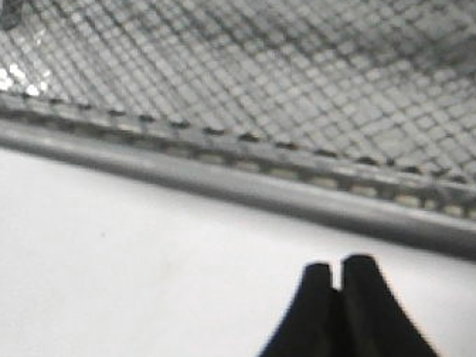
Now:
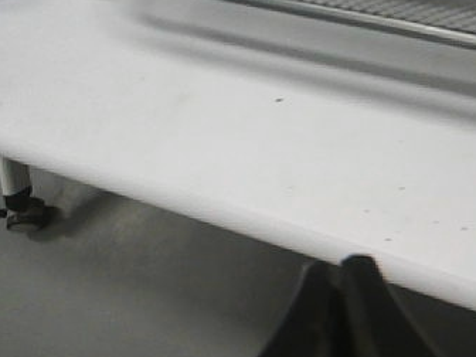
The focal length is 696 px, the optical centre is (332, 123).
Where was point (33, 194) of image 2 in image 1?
hidden
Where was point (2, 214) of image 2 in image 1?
hidden
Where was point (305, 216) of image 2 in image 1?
out of view
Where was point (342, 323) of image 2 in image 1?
on the gripper
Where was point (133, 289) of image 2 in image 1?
hidden
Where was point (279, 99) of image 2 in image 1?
hidden
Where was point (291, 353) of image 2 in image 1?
on the gripper
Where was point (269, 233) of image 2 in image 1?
out of view
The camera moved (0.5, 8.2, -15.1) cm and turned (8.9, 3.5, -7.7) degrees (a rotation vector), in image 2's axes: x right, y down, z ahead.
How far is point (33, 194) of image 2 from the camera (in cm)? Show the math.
In image 1: hidden, so can't triangulate
Depth by eye ≈ 134.6 cm
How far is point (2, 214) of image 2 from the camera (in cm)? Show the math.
In image 1: hidden, so can't triangulate
Depth by eye ≈ 132.2 cm
